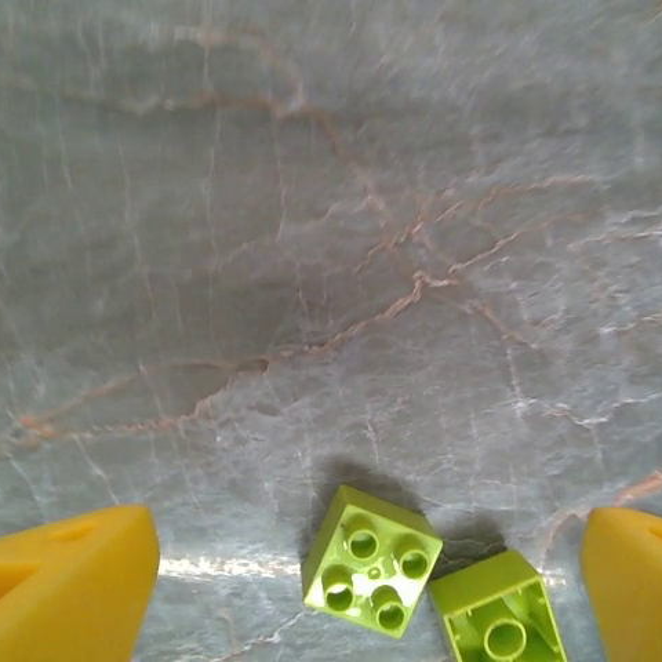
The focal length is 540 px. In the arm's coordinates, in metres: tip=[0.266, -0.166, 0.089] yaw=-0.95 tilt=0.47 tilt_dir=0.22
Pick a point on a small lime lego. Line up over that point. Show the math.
Small lime lego: at (371, 560)
Spot straight below the gripper: (322, 437)
Offset right in the image ≈ 0.011 m
Offset up in the image ≈ -0.033 m
Image right, in the arm's axes = (cos(yaw), sin(yaw)) = (cos(-0.95), sin(-0.95)) = (0.582, -0.813)
Image up, in the arm's axes = (-sin(yaw), cos(yaw)) = (0.813, 0.582)
Move = offset right × image right + offset up × image up = 0.011 × (0.582, -0.813) + (-0.033) × (0.813, 0.582) = (-0.020, -0.028) m
Target = tip + move = (0.266, -0.166) + (-0.020, -0.028) = (0.246, -0.194) m
Distance to move = √((-0.020)² + (-0.028)²) = 0.034 m
Lined up before the move (within 0.02 m)? 0.034 ≥ 0.02, so no
